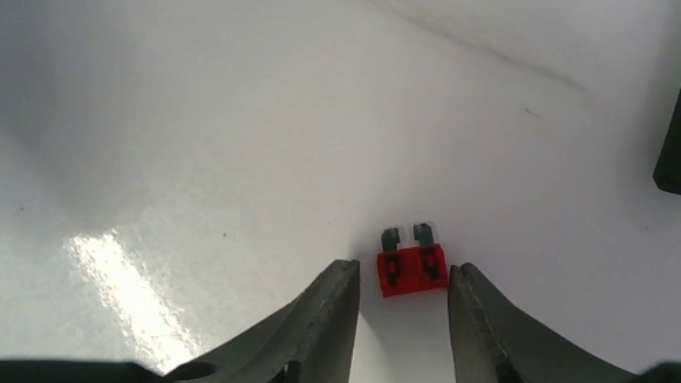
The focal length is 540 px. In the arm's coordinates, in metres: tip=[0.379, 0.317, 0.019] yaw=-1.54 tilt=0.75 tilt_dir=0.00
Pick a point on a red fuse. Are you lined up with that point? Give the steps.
Red fuse: pixel (413, 269)
Spot straight below the gripper: (392, 273)
Error right in the picture ≈ 0.006 m
Error up in the picture ≈ 0.001 m
Picture right, in the arm's axes = (cos(yaw), sin(yaw)) = (cos(-1.54), sin(-1.54)) = (0.031, -1.000)
Picture up, in the arm's axes = (-sin(yaw), cos(yaw)) = (1.000, 0.031)
Move = error right × picture right + error up × picture up = 0.006 × (0.031, -1.000) + 0.001 × (1.000, 0.031) = (0.001, -0.006) m
New position = tip + move = (0.379, 0.317) + (0.001, -0.006) = (0.380, 0.311) m
Distance to move = √(0.001² + (-0.006)²) = 0.006 m
Lined up (within 0.02 m)? 0.006 < 0.02, so yes
